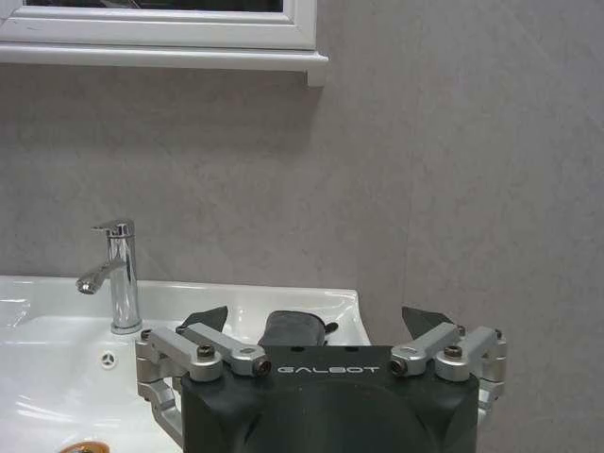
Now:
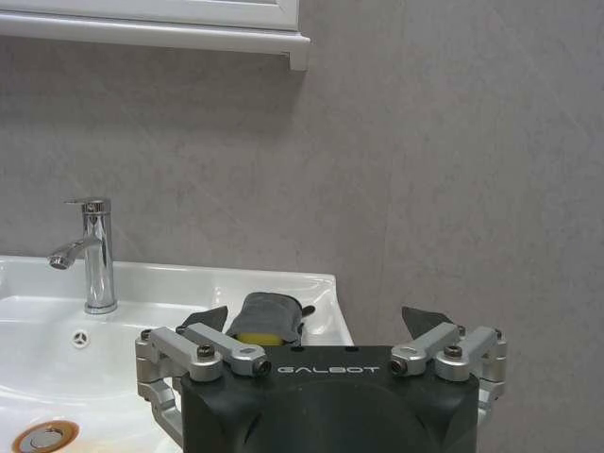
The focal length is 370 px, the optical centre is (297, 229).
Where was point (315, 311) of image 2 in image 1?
[338, 328]
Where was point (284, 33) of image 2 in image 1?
[301, 52]
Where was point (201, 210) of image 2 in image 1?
[222, 228]
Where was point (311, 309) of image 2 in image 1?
[334, 326]
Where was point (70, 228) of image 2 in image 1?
[96, 252]
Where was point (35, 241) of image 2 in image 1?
[61, 261]
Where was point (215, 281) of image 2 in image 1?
[238, 299]
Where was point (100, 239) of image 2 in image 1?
[125, 260]
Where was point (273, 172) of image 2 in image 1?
[292, 188]
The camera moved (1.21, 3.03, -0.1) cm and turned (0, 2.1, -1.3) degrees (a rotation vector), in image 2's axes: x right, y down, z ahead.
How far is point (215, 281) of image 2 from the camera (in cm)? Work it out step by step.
In image 1: (238, 299)
Lens distortion: small
Corrected for the turn = (238, 299) rotated by (0, -2.1, 1.3) degrees = (222, 298)
Shift in y = 298 − 281 = 17 px
Pixels from centre = 298 − 229 = 69 px
Depth = (focal length × move down − pixels from centre × move ahead) / shift = (370 × 3.03 − 69 × (-0.1)) / 17 = (1121.1 − (-6.9)) / 17 = 1128 / 17 = 66.4 cm
